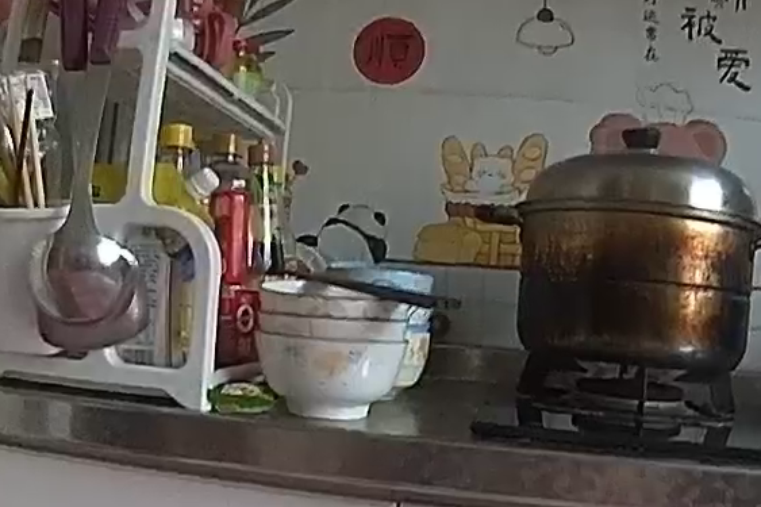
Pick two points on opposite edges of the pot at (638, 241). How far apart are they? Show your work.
Real size ~ 26.4 cm
Edge pixels: (524, 201), (748, 325)
Apparent size = sqrt((748 - 524)**2 + (325 - 201)**2) = 256 px
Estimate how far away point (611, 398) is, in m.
0.820
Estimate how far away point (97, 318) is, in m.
0.651
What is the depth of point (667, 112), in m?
1.083
